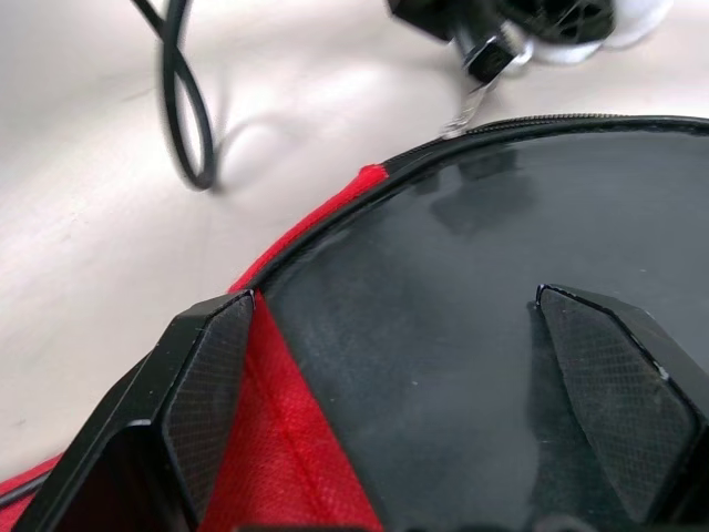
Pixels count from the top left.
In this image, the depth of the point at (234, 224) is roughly 0.13 m.
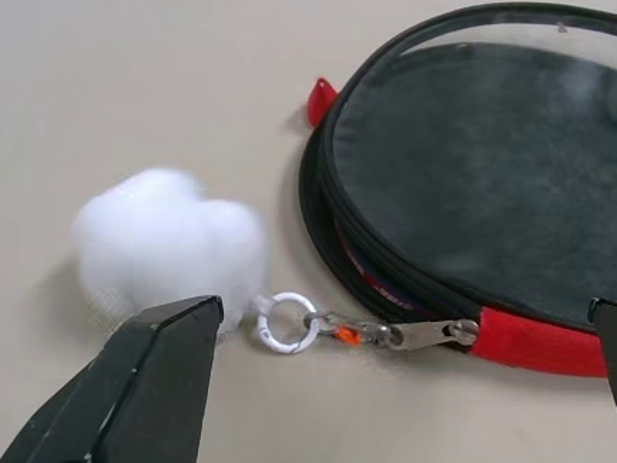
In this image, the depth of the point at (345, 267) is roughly 0.18 m.
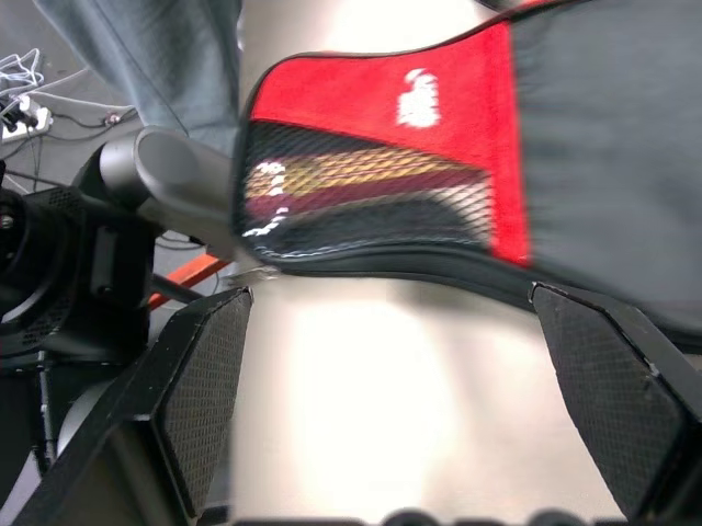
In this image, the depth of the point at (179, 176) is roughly 0.41 m.
